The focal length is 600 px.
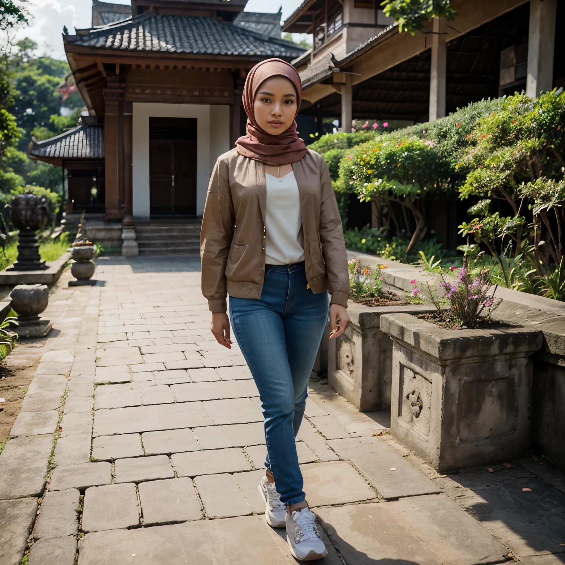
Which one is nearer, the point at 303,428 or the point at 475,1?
the point at 303,428

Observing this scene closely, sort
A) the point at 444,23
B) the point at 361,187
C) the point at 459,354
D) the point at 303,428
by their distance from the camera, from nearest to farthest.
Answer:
the point at 459,354 < the point at 303,428 < the point at 361,187 < the point at 444,23

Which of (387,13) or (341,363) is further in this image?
(341,363)

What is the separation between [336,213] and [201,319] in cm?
464

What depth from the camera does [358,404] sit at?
13.5 ft

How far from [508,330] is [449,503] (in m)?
0.97

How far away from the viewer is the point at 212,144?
701 inches

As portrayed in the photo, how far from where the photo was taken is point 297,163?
8.45 feet

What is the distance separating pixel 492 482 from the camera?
3057 millimetres

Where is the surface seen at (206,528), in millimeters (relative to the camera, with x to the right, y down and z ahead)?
(-334, 1074, 2631)

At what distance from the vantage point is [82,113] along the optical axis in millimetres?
30344

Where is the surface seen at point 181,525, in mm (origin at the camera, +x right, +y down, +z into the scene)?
(-445, 1073, 2654)

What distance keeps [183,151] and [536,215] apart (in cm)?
1354

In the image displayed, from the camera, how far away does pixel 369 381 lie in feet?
13.5

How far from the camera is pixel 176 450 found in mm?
3484

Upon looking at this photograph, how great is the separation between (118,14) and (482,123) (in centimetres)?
2839

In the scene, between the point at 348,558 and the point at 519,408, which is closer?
the point at 348,558

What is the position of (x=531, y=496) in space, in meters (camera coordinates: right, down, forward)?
(1.21, 1.04, 2.92)

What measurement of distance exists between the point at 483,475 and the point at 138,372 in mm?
2948

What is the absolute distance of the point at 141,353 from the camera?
562 centimetres

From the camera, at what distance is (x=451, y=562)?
2375 mm

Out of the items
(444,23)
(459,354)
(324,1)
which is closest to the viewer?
(459,354)

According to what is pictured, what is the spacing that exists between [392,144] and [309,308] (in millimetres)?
6220
